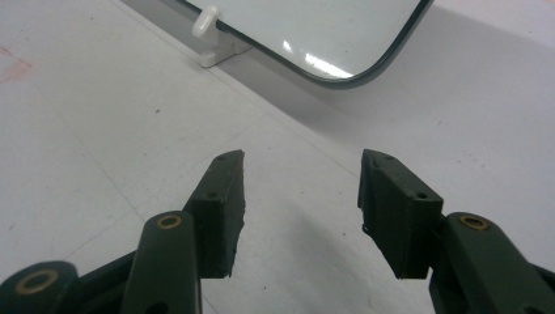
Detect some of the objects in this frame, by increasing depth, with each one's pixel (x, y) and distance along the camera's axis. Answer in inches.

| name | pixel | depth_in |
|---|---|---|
| glass panel | [337, 41] | 5.9 |
| white plastic holder | [225, 45] | 7.9 |

